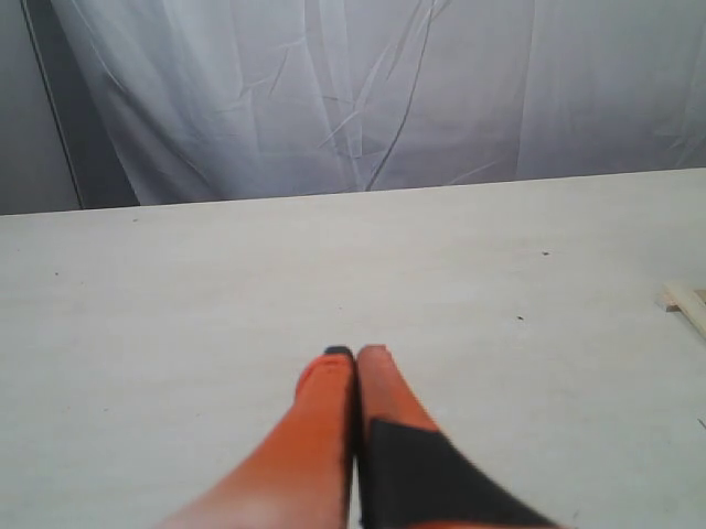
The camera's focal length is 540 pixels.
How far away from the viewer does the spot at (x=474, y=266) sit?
54.2 cm
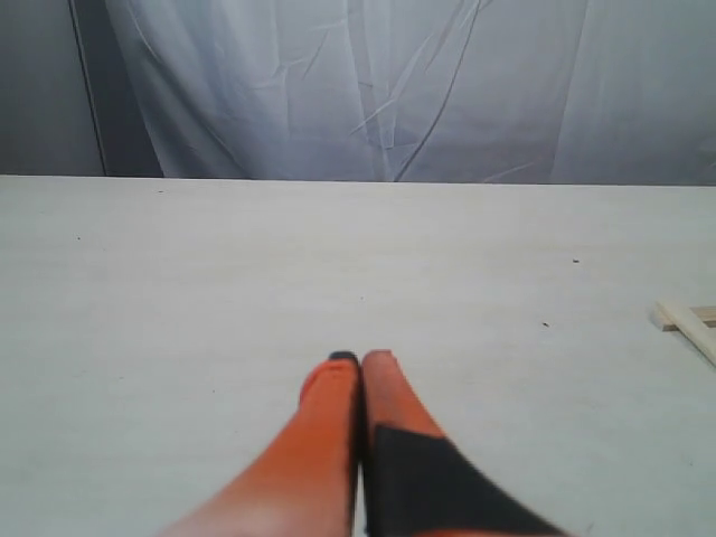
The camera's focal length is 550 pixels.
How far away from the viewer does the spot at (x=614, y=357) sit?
42.8 cm
